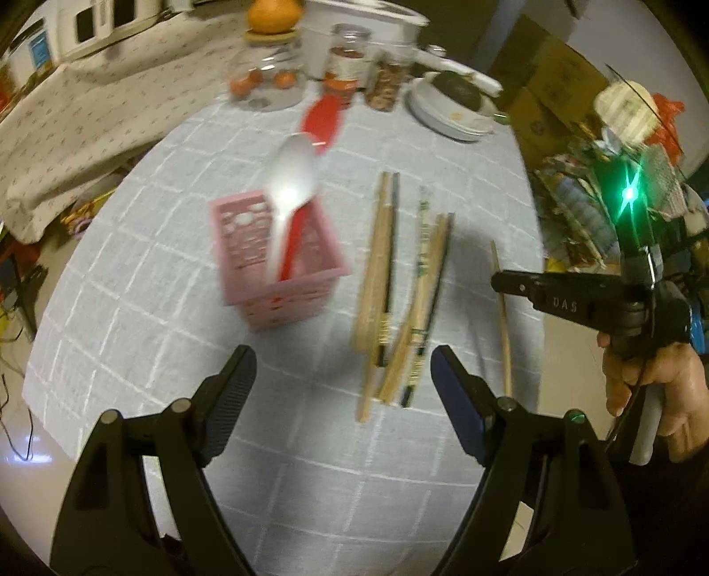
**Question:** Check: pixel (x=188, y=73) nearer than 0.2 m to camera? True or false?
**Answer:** false

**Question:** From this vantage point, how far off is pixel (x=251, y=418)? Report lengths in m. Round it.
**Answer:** 0.20 m

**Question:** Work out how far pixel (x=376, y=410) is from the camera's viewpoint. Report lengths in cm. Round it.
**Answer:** 22 cm

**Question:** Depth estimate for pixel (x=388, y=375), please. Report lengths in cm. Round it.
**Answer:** 23 cm

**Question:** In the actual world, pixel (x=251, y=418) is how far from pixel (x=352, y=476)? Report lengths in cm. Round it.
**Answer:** 10 cm

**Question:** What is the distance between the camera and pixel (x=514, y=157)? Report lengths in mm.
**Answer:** 447 mm

